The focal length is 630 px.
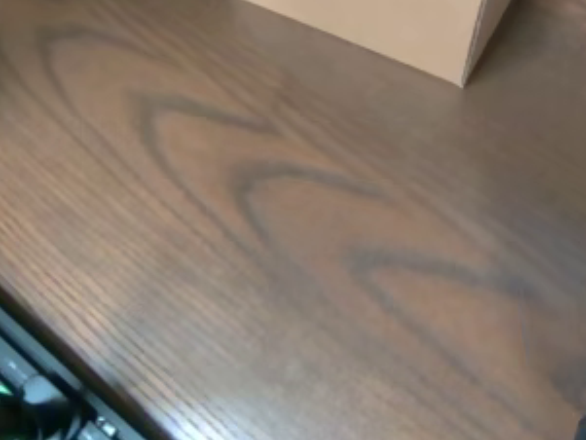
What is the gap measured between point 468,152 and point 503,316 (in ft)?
0.354

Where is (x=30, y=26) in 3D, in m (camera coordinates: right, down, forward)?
(-0.211, -0.156, 0.495)

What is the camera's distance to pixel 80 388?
0.388 m

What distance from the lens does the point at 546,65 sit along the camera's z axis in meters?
0.431

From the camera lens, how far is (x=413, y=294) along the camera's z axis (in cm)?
39.3

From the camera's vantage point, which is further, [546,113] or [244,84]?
[244,84]

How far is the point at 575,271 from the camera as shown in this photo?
386 millimetres

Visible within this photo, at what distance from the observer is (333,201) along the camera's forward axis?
1.374 ft

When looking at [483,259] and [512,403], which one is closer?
[512,403]

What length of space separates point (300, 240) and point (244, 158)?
72 millimetres

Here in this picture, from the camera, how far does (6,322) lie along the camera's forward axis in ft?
1.319

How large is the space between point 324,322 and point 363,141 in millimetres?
125

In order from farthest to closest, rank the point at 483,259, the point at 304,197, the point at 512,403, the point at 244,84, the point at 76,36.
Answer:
1. the point at 76,36
2. the point at 244,84
3. the point at 304,197
4. the point at 483,259
5. the point at 512,403

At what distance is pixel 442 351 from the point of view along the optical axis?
1.249ft

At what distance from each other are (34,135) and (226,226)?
0.557 feet

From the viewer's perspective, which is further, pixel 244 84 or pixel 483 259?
pixel 244 84

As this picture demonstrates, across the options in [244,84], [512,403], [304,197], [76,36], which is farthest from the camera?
[76,36]

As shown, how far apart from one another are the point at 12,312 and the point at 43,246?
0.050m

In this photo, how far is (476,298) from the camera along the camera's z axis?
1.272ft

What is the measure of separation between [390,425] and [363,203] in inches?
5.45

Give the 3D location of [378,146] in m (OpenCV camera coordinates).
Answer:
(0.057, -0.049, 0.427)

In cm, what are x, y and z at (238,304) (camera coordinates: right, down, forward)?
(-3.5, 5.4, 40.5)

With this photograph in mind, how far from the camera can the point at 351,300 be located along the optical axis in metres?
0.397
